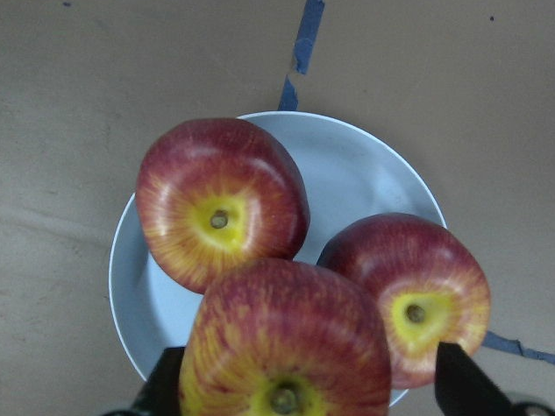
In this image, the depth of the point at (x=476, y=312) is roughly 16.7 cm.
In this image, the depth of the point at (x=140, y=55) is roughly 21.8 cm.
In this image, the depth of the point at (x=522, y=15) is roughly 21.9 cm.
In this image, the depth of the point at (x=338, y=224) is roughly 23.0 cm.
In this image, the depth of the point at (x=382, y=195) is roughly 22.6 cm.
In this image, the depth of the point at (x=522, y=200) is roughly 23.3 cm.
